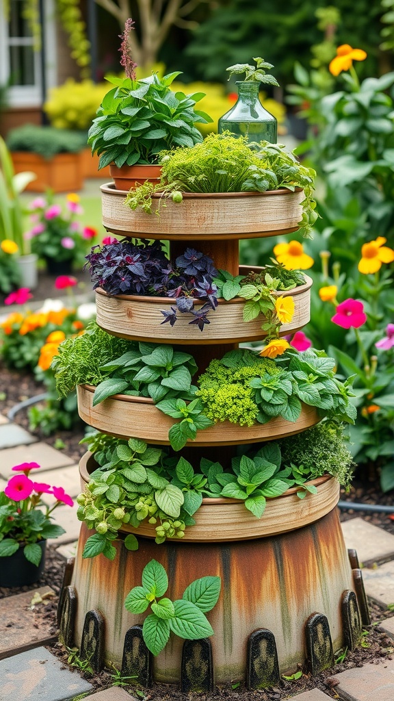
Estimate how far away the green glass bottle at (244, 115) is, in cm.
235.9
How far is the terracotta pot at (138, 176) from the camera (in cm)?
223.8
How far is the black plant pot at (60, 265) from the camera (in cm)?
764.5
